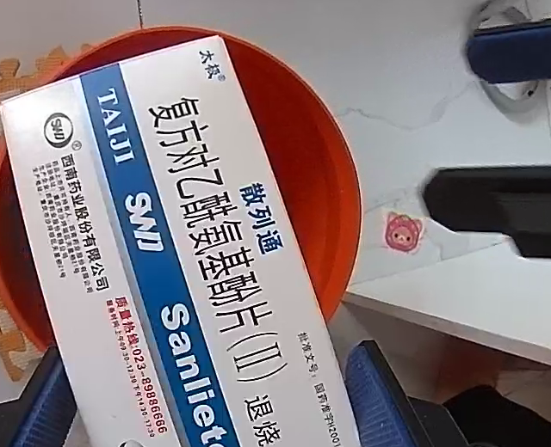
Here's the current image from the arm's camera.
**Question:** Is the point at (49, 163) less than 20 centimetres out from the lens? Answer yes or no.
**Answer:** Yes

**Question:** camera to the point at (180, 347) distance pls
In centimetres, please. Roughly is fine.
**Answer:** The camera is 10 centimetres from the point at (180, 347).

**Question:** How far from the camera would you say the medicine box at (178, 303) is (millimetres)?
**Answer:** About 99 millimetres.

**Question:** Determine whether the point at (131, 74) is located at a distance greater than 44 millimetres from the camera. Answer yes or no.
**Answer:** Yes

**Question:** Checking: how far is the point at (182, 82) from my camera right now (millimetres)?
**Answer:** It's about 107 millimetres away.

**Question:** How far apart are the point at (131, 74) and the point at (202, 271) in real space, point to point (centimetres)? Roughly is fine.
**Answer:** ~4 centimetres

